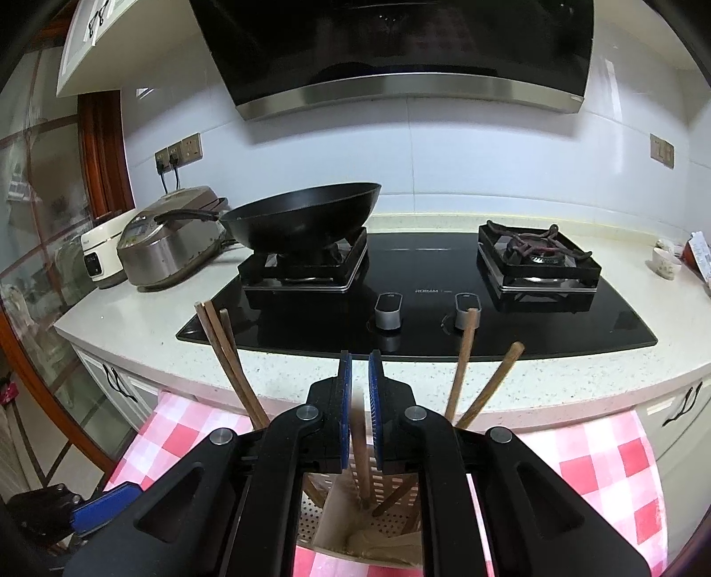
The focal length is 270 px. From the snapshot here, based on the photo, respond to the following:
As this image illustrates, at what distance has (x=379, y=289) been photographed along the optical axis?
45.2 cm

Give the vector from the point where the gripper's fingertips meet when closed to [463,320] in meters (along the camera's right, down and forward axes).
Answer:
(0.128, -0.004, 0.187)

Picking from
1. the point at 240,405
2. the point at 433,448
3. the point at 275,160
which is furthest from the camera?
the point at 275,160

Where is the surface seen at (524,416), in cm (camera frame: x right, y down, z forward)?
(17.5, 12.9, 22.7)

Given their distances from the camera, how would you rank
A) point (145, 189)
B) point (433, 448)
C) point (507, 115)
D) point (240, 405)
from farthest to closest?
point (145, 189), point (507, 115), point (240, 405), point (433, 448)

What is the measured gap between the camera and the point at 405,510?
21.4 centimetres

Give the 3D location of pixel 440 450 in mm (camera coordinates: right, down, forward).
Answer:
(23, 43, 64)

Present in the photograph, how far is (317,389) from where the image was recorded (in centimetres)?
9.6

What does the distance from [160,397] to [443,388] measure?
0.487 m

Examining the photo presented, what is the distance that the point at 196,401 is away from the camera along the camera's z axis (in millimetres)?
386

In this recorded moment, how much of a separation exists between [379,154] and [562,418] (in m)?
0.706

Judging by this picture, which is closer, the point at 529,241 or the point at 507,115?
the point at 529,241

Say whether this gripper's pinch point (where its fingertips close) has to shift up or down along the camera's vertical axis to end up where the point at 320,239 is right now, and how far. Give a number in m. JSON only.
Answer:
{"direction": "up", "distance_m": 0.122}

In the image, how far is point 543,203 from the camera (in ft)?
2.086

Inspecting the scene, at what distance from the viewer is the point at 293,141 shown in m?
0.686

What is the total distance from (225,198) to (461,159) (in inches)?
27.90

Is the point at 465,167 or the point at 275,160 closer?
the point at 465,167

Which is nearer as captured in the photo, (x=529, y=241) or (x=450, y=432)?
(x=450, y=432)

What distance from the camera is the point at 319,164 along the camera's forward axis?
2.337 ft

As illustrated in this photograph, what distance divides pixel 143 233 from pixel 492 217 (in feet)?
2.975

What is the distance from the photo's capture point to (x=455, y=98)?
1.796 ft

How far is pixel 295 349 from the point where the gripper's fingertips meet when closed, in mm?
229

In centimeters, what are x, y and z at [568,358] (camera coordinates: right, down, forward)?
(26.5, 8.1, 26.3)

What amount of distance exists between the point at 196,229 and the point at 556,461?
0.865 metres

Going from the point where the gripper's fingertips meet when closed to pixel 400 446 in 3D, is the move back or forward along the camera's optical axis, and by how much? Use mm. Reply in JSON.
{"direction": "back", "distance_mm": 58}

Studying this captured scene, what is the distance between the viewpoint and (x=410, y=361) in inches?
12.15

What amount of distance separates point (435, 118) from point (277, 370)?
687 mm
